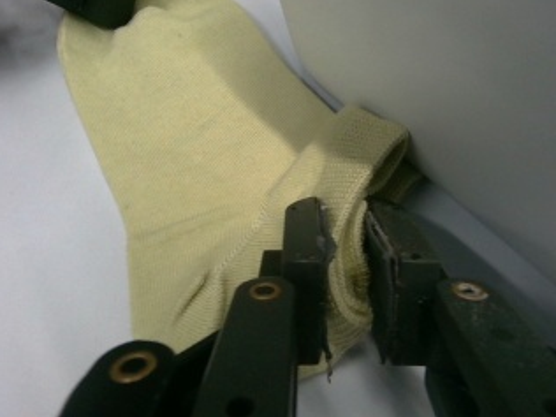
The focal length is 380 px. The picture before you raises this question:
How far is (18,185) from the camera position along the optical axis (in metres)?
0.15

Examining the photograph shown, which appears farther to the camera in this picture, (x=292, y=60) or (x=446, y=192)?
(x=292, y=60)

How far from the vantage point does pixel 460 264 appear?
0.10 m

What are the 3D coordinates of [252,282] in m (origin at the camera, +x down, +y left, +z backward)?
(0.014, 0.005, -0.071)

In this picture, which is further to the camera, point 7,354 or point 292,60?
point 292,60

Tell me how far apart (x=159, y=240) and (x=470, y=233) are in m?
0.09

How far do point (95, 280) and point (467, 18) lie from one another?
125 millimetres

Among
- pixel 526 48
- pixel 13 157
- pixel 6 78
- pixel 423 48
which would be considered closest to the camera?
pixel 526 48

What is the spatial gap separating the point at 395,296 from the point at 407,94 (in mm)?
50

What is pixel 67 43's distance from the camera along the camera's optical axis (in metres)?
0.17

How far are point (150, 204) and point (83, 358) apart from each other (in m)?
0.05

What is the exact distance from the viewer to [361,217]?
0.09 m

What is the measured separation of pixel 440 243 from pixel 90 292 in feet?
0.36

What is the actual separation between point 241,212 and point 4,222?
0.315ft

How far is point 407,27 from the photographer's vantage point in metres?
0.07

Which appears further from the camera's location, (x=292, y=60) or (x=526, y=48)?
(x=292, y=60)

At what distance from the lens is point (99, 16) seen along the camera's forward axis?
0.548ft

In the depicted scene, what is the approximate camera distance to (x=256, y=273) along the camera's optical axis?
0.10m

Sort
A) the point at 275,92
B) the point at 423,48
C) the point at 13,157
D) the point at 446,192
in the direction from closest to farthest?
the point at 423,48, the point at 446,192, the point at 275,92, the point at 13,157

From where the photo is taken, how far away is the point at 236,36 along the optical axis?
0.16 metres

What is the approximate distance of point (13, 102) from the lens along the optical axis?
177 millimetres

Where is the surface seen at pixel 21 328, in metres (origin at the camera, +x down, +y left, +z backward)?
(0.038, 0.080, -0.125)

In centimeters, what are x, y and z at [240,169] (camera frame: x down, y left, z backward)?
(-1.2, 1.2, -12.2)
